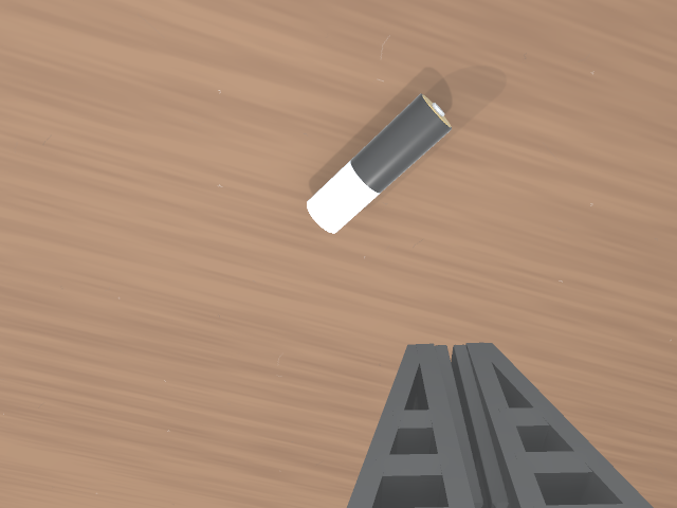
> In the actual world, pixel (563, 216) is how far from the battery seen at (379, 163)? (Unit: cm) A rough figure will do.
9 cm
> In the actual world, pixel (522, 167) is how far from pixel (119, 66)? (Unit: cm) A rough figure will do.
17 cm
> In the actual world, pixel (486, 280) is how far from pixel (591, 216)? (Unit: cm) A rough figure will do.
5 cm
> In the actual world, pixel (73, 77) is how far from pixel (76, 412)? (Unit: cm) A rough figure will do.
20 cm
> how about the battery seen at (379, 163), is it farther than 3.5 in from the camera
yes
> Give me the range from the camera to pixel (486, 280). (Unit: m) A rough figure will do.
0.26 m
